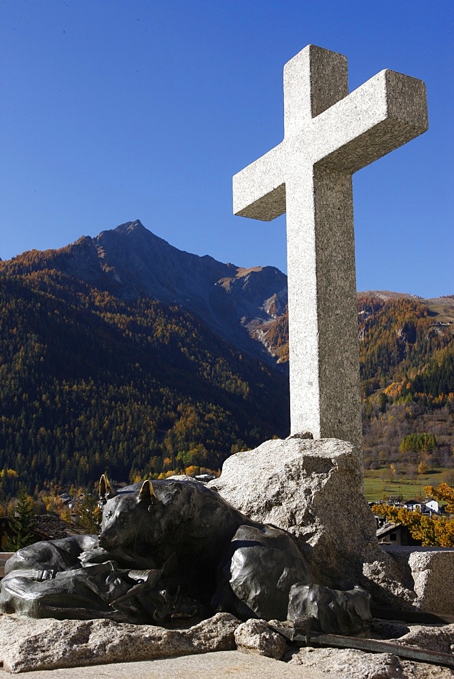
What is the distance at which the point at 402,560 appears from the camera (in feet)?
15.2

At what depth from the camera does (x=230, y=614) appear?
3.56 m

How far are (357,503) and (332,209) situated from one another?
9.34ft

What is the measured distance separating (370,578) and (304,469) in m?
0.84

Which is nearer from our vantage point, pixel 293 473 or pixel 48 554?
pixel 48 554

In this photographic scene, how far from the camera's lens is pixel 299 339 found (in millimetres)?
6090

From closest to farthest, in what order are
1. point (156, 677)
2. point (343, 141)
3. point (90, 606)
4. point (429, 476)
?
point (156, 677), point (90, 606), point (343, 141), point (429, 476)

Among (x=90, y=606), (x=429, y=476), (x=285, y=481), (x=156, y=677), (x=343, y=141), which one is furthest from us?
(x=429, y=476)

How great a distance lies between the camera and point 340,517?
4.60m

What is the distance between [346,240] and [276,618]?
3.72 m

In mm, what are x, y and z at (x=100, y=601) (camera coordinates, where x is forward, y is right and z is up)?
(3426, -661, -1369)

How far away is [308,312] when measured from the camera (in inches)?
237

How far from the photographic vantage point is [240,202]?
741 centimetres

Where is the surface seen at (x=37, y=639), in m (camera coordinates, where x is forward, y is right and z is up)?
(3.03, -0.87, -1.39)

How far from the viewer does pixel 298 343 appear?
610cm

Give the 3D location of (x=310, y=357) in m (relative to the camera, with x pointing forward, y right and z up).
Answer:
(5.92, 0.75, -0.16)

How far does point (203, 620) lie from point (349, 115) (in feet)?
14.2

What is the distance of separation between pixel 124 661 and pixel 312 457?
2.12m

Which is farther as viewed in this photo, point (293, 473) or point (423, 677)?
point (293, 473)

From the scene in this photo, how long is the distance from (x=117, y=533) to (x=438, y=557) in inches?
92.6

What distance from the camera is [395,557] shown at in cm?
466

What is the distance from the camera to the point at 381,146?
5.92m

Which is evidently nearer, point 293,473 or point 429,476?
point 293,473
